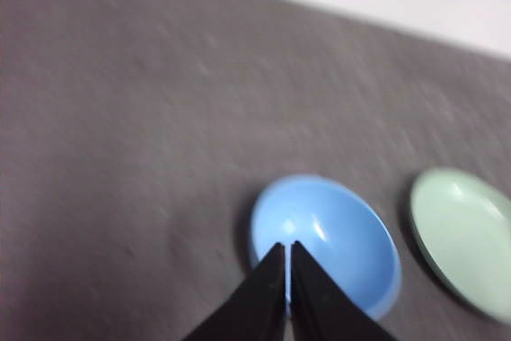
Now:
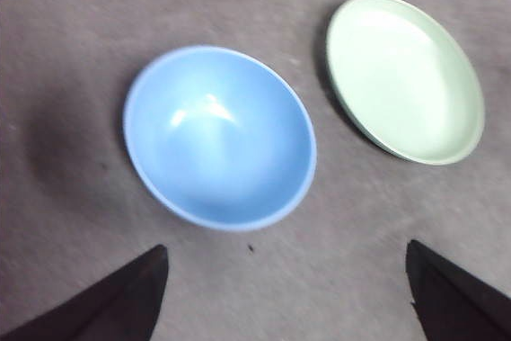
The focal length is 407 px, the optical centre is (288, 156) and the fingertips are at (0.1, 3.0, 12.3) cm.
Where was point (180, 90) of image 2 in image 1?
[294, 209]
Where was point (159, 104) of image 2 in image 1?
[277, 216]
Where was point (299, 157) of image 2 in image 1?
[382, 279]
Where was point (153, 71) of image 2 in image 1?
[280, 188]
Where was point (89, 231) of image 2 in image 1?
[197, 303]
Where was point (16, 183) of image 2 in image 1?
[156, 254]
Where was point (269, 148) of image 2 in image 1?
[355, 268]
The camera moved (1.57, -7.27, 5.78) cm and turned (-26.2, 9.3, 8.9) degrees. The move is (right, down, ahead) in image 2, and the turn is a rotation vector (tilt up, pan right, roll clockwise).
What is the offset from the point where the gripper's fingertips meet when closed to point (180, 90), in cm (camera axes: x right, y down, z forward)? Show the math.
Match in image 1: (294, 209)
Lens distortion: small
Without the rotation = (294, 209) rotated by (26.2, -9.3, -8.9) degrees = (219, 21)
Parallax in y = 21 − 90 = -69 px
Pixels from centre = 21 − 156 = -135 px
Depth = (focal length × move down − pixels from centre × move ahead) / parallax = (407 × (-7.27) − (-135) × 5.78) / (-69) = (-2958.89 − (-780.3)) / (-69) = -2178.59 / (-69) = 31.6 cm
Right of the camera = (x − centre x) × depth / focal length = (180 − 288) × 31.6 / 407 = -8.4 cm
Down from the camera = (y − centre y) × depth / focal length = (90 − 156) × 31.6 / 407 = -5.1 cm
Offset = (right, down, depth) − fingertips = (-8.4, -5.1, 31.6) − (0.1, 3.0, 12.3) = (-8.5, -8.1, 19.3) cm
Would closing now pinch that exact spot? no
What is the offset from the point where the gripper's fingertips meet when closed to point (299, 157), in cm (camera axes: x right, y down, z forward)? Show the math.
Match in image 1: (382, 279)
Lens distortion: small
Without the rotation = (382, 279) rotated by (26.2, -9.3, -8.9) degrees = (315, 78)
Parallax in y = 78 − 157 = -79 px
Pixels from centre = 78 − 156 = -78 px
Depth = (focal length × move down − pixels from centre × move ahead) / parallax = (407 × (-7.27) − (-78) × 5.78) / (-79) = (-2958.89 − (-450.84)) / (-79) = -2508.05 / (-79) = 31.7 cm
Right of the camera = (x − centre x) × depth / focal length = (299 − 288) × 31.7 / 407 = 0.9 cm
Down from the camera = (y − centre y) × depth / focal length = (157 − 156) × 31.7 / 407 = 0.1 cm
Offset = (right, down, depth) − fingertips = (0.9, 0.1, 31.7) − (0.1, 3.0, 12.3) = (0.8, -2.9, 19.4) cm
Would closing now pinch that exact spot? no
